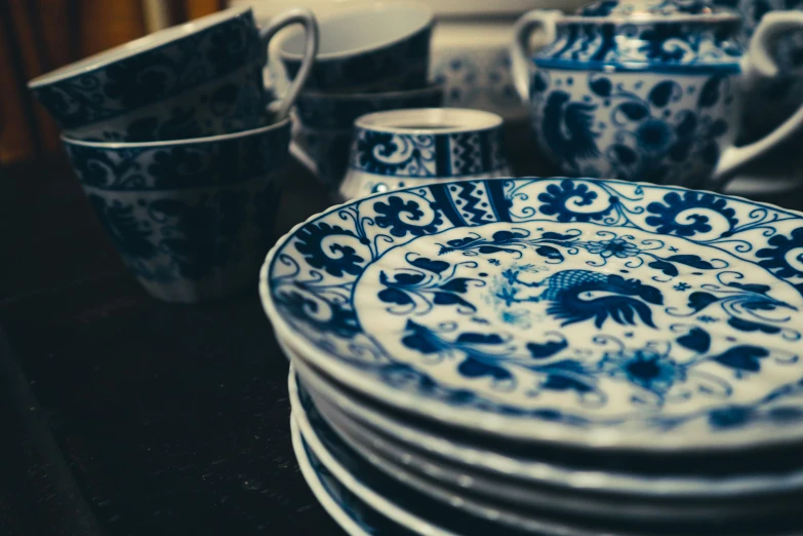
Which one is deeper in the image, the spot at pixel (67,376) or the white ceramic cup @ (424,149)?
Of the white ceramic cup @ (424,149) and the spot at pixel (67,376), the one sitting further away is the white ceramic cup @ (424,149).
What's the camera's distance to the teacup @ (175,80) (cm)? Roughly is fine.
The range from the camera to the teacup @ (175,80) is 28cm.
Find the depth of the spot at pixel (656,62). (Unit: cm) Roughly is fine.
The range from the camera to the spot at pixel (656,62) is 33cm.
How much distance separates the camera from the spot at pixel (143,213) (cm)? Roughly is fine.
The camera depth at the spot at pixel (143,213) is 29cm.
How far back from the lens is the spot at pixel (215,366) (cm)? Roughly is fine.
From where the picture was taken, the spot at pixel (215,366) is about 26cm away.
Quick check: how far is the teacup @ (175,80) from the white ceramic cup @ (424,149) (cm)? Roughly is fine.
distance from the teacup @ (175,80) to the white ceramic cup @ (424,149) is roughly 10cm
